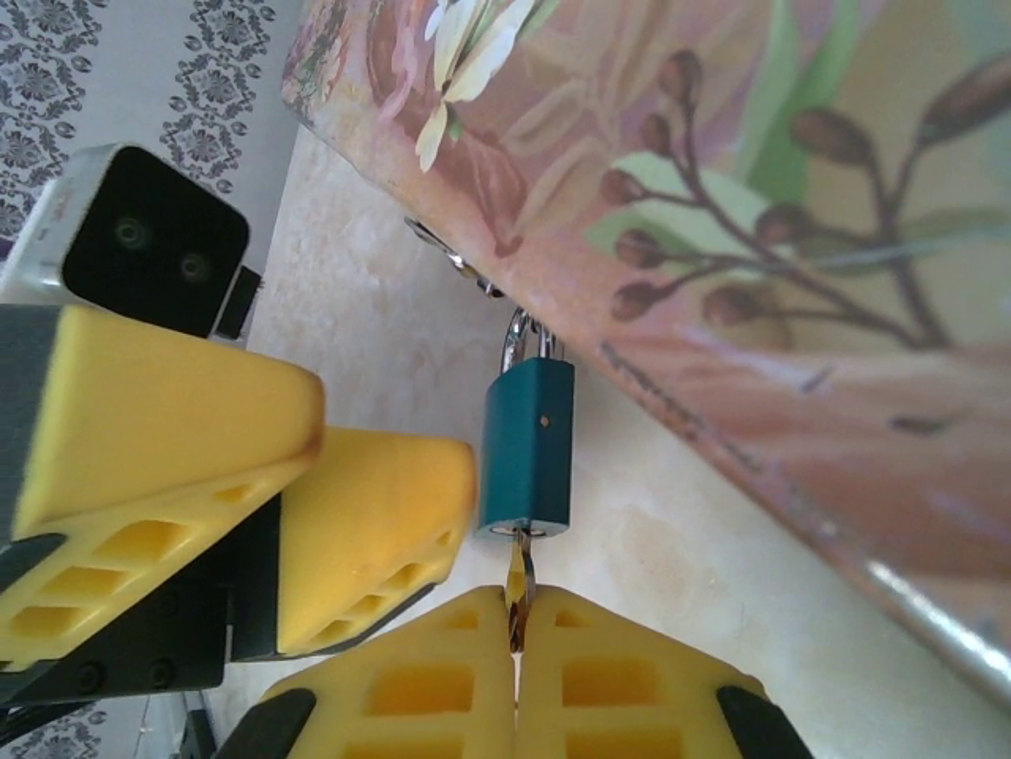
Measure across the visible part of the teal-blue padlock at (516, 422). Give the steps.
True span ~ 1.4 cm
Edges: (485, 421), (571, 425)
Apparent span = sqrt((571 - 485)**2 + (425 - 421)**2) = 86 px
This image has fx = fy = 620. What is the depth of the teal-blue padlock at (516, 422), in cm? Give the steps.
Distance from the camera = focal length * true span / apparent span = 620 * 1.4 / 86 = 10.1 cm
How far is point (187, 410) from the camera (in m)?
0.086
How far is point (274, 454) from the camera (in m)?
0.087
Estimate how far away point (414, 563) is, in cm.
14.6
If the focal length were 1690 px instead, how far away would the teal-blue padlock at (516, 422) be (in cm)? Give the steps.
Distance from the camera = focal length * true span / apparent span = 1690 * 1.4 / 86 = 27.5 cm
